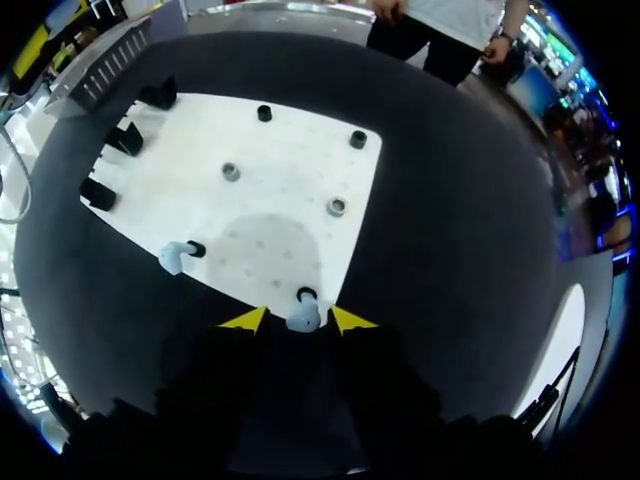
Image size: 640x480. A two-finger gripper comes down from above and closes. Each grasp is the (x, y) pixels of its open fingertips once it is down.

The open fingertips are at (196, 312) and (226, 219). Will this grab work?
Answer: No

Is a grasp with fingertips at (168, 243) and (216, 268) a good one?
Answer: Yes

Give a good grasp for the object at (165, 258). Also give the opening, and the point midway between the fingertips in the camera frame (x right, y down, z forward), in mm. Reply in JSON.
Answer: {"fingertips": [[188, 209], [193, 309]], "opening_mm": 69, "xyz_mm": [-80, 17, 126]}

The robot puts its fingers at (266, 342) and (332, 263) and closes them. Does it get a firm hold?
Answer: Yes

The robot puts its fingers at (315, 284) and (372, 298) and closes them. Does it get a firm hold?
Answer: No

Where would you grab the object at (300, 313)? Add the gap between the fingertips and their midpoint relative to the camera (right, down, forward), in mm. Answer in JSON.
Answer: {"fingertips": [[275, 296], [335, 312]], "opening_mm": 38, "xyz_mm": [-1, 44, 124]}

